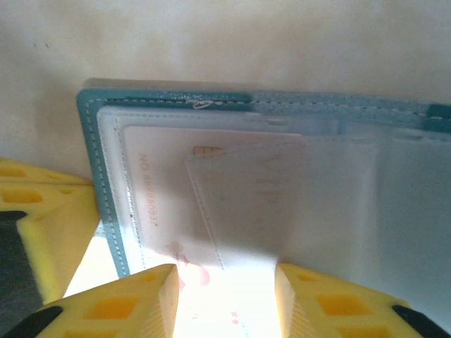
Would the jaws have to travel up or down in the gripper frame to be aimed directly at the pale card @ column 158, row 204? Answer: up
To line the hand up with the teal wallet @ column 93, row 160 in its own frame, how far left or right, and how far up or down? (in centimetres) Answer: 4.7 cm to the left / 3.4 cm up
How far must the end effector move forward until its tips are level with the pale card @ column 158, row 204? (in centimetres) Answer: 1.0 cm
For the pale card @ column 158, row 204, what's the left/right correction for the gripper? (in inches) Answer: 0.9 in to the left
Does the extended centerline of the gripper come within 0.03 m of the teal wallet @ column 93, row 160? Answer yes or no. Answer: no
